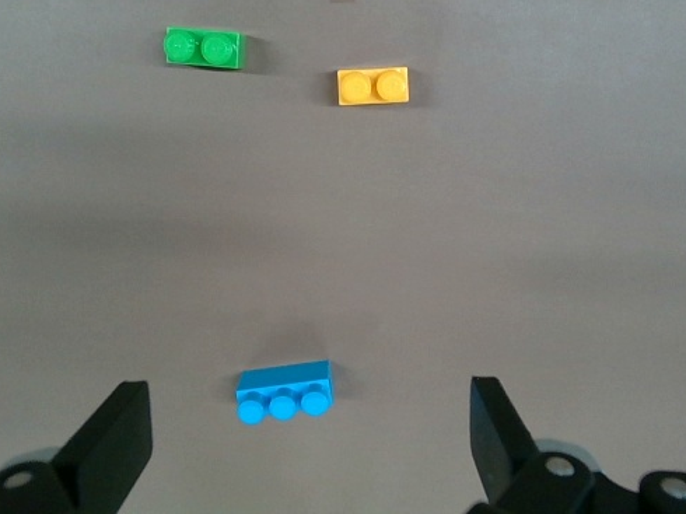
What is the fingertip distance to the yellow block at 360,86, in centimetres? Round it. 35 centimetres
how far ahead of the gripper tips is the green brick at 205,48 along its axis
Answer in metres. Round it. 0.32 metres
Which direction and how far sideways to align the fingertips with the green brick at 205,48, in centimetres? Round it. left: 11 centimetres
